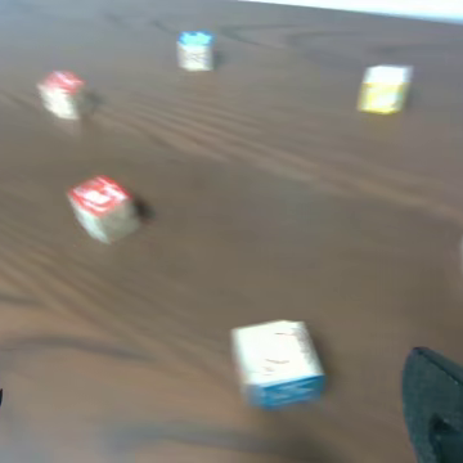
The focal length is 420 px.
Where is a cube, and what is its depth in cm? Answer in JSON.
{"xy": [278, 362], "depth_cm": 20.2}
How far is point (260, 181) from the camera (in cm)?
33.4
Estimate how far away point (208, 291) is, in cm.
26.9
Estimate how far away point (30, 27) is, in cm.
61.8
